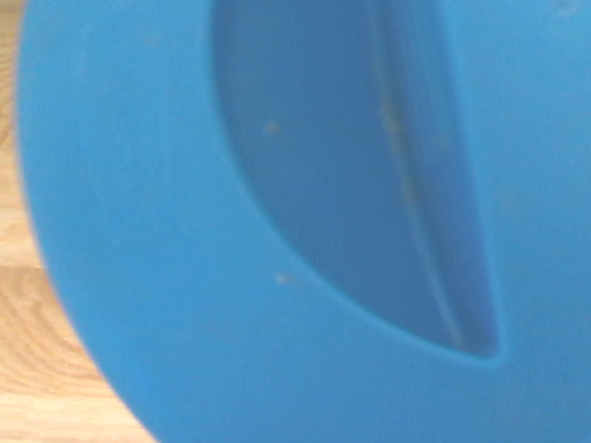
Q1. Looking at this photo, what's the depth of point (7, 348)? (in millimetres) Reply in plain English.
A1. Roughly 331 millimeters from the viewpoint.

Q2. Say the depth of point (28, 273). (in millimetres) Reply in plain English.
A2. Its depth is about 336 millimeters.

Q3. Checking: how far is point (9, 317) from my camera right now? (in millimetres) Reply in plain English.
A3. I'd say 333 millimeters.

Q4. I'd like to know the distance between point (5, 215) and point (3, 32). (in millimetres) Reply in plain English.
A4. I'd say 83 millimeters.

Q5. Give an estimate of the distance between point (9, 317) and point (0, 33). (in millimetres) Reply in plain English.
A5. 124 millimeters

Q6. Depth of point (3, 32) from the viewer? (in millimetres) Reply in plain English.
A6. Point (3, 32) sits about 354 millimeters away.

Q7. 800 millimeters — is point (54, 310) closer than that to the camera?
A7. Yes.

